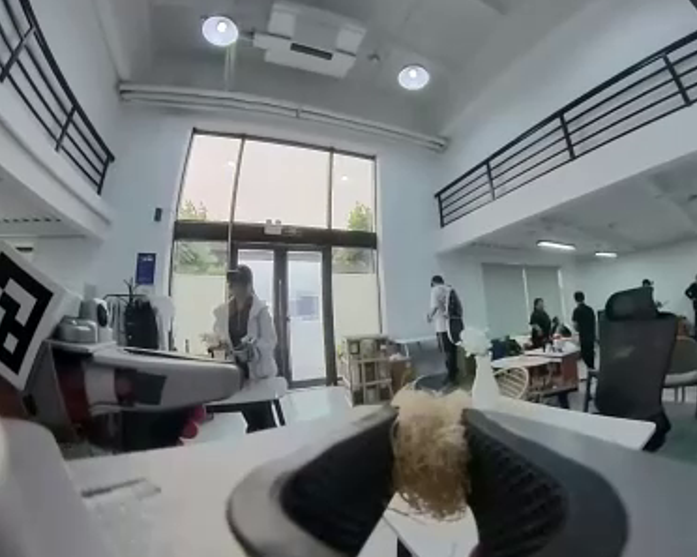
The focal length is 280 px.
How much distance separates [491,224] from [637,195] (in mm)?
2224

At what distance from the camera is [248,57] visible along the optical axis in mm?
4342

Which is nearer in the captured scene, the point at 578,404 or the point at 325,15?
the point at 578,404

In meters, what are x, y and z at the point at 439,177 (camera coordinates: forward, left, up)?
(5.640, -1.876, 2.205)

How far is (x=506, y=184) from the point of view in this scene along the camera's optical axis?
3742 millimetres

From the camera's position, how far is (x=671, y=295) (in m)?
3.46

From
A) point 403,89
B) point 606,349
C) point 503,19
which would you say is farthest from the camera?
point 403,89

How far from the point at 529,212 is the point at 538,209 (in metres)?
0.17

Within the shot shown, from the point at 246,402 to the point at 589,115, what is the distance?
435.3 cm

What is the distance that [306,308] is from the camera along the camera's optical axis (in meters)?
4.93

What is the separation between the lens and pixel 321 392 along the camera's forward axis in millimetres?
4360

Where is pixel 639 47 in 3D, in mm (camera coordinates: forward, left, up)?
(1477, -3032, 2698)

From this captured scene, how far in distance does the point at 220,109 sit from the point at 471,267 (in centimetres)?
566.7

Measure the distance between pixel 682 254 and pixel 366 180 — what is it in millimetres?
6997

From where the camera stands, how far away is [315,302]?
4.98 meters

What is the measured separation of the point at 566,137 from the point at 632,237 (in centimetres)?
333.6

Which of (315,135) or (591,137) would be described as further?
(315,135)

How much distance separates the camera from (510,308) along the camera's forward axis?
226.51 inches

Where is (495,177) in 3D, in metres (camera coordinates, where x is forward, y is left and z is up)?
(3.936, -2.289, 1.658)

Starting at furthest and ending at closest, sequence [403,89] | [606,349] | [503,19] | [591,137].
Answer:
[403,89] → [503,19] → [591,137] → [606,349]

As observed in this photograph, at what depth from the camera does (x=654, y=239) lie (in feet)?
11.88

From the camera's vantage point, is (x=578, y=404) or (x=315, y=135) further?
(x=315, y=135)

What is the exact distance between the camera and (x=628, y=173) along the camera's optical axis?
1811 mm
